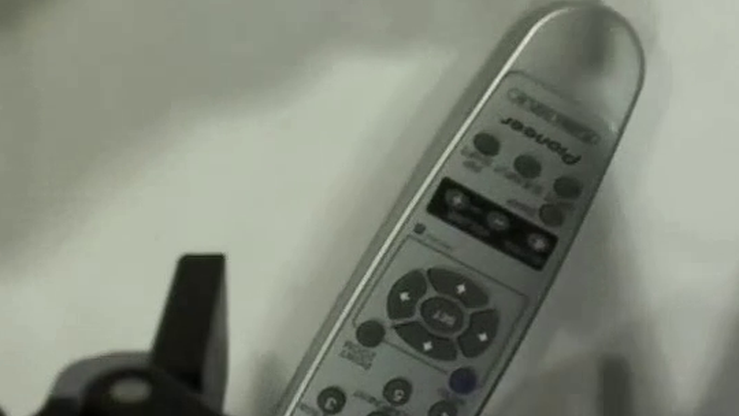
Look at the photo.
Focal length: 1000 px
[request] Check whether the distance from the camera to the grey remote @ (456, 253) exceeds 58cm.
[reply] no
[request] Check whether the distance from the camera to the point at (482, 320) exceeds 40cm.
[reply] no
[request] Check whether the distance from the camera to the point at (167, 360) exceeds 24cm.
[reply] no
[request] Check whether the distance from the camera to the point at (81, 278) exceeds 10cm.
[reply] yes
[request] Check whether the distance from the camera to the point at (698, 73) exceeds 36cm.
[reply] no
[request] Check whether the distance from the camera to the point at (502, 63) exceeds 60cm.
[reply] no
